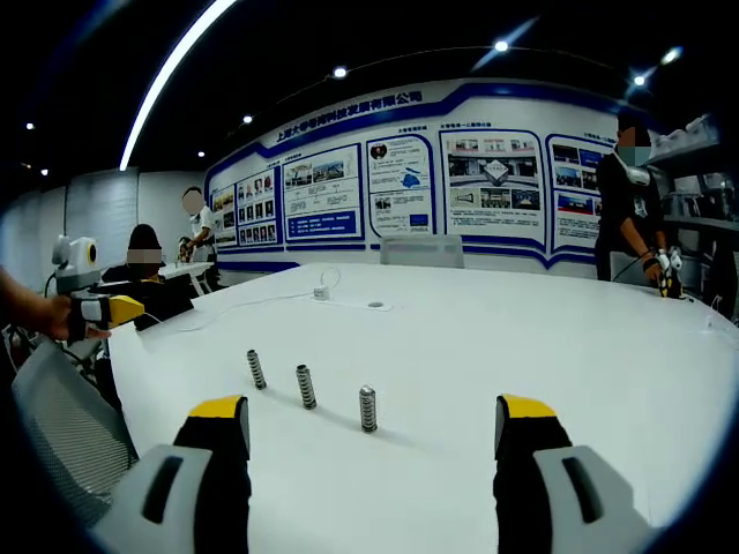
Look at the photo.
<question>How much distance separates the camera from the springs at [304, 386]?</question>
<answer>About 25.3 cm from the camera.</answer>
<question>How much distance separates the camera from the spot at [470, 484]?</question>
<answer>About 14.5 cm from the camera.</answer>
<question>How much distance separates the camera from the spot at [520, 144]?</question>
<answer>About 160.9 cm from the camera.</answer>
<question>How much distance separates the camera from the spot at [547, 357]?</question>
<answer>About 31.5 cm from the camera.</answer>
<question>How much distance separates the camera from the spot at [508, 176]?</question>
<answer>About 174.9 cm from the camera.</answer>
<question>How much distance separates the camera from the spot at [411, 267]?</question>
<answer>About 115.7 cm from the camera.</answer>
